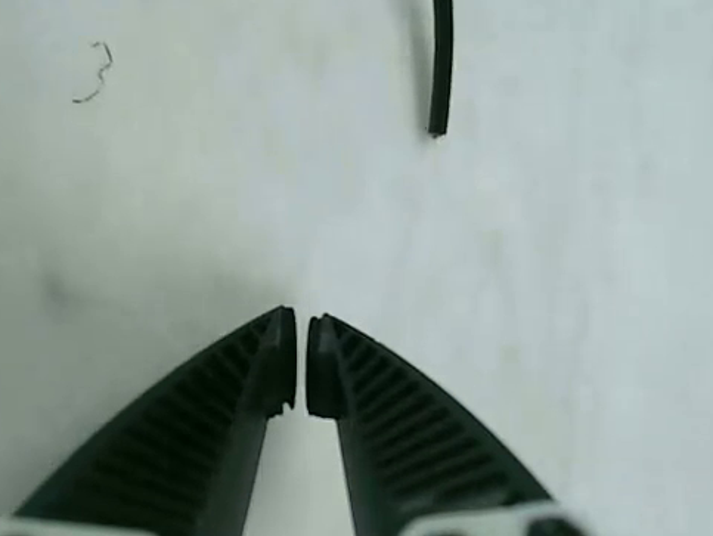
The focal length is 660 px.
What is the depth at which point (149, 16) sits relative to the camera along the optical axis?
6.24 inches

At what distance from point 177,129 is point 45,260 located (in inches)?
1.70

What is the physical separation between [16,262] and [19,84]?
1.61 inches

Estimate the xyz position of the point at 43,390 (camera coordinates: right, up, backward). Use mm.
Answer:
(-71, -28, -152)

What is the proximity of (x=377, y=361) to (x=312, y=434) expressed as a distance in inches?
2.54

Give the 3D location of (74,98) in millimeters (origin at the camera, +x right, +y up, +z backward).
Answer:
(-66, 40, -154)

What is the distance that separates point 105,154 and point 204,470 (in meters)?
0.092

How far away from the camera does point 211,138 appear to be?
16.2 centimetres

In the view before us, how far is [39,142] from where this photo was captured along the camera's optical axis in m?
0.152

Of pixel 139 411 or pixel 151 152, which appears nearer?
pixel 139 411

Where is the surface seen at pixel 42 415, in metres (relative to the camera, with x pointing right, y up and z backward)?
(-0.071, -0.033, -0.151)

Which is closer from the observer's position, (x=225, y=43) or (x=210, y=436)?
(x=210, y=436)

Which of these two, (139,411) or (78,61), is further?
(78,61)

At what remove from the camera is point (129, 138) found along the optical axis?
6.17 inches

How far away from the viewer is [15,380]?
0.150m

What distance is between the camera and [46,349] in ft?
0.499

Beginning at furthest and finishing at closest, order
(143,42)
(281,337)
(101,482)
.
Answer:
1. (143,42)
2. (281,337)
3. (101,482)

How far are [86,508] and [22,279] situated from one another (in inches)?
3.28

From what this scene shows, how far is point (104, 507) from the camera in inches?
3.34

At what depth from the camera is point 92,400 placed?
0.154m

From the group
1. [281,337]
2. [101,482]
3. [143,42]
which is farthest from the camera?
[143,42]

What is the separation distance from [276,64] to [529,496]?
0.120m

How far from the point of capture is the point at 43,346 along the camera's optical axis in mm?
152
